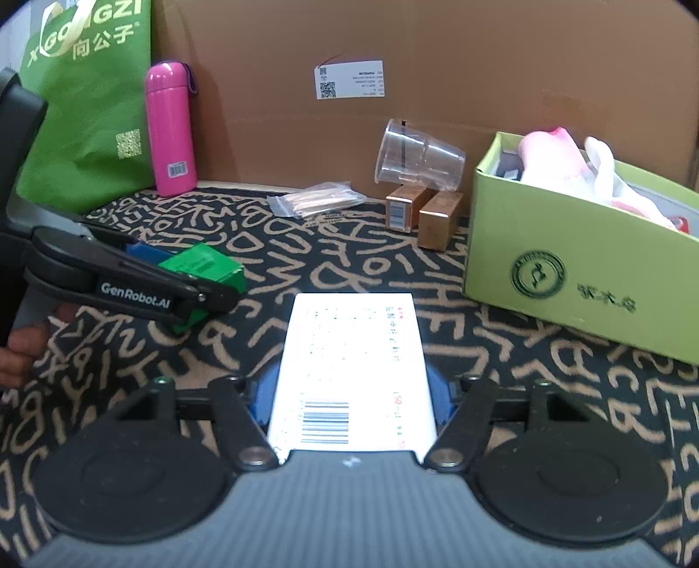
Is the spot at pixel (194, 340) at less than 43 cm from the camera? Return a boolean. True
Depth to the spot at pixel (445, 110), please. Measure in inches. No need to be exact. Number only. 11
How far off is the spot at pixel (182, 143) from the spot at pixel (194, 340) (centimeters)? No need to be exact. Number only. 33
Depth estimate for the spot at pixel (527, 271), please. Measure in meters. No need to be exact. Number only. 0.17
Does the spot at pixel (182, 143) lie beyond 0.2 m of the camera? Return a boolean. True
